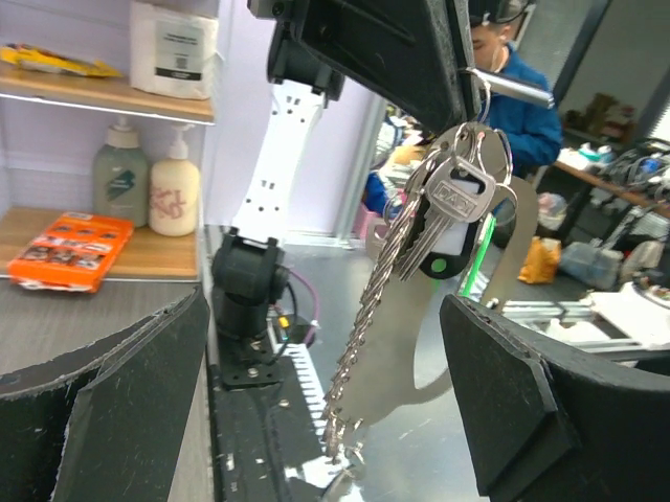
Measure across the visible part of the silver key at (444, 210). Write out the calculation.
True span ≈ 5.7 cm
Edge pixels: (397, 270), (478, 168)
Span in the image = sqrt((478 - 397)^2 + (270 - 168)^2) = 130 px
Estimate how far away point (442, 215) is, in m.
0.169
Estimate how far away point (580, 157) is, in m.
2.828
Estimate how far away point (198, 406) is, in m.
0.443
